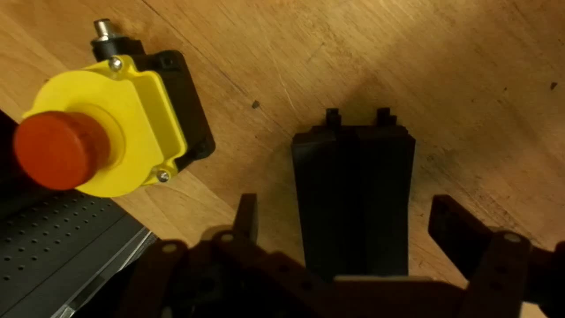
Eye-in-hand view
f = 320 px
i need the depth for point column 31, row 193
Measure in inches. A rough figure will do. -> That's 24in.
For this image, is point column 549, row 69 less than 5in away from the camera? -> no
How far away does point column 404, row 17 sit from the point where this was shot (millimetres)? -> 204mm or so.
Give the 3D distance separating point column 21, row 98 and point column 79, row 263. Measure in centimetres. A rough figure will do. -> ~45cm
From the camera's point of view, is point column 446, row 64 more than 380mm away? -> no
